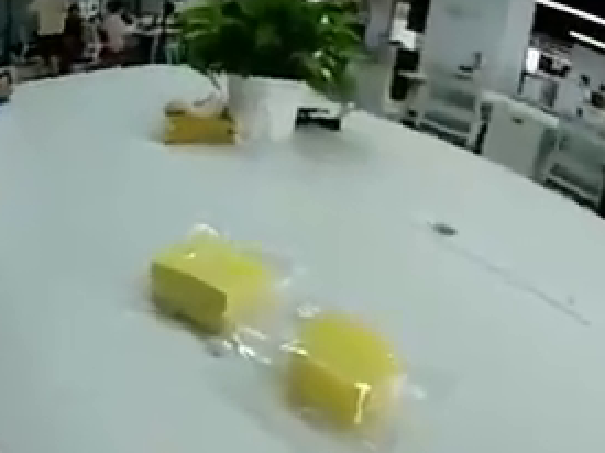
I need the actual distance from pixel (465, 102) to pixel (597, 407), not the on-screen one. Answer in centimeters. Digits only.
326.0
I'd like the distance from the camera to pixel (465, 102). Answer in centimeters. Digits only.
327.2
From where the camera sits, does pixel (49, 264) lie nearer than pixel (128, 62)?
yes
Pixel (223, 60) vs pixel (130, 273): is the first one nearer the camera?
no
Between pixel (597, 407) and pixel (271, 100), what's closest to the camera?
pixel (597, 407)
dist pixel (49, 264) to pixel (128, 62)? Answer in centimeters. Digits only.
543.5
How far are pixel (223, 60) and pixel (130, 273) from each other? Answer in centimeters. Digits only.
55.7
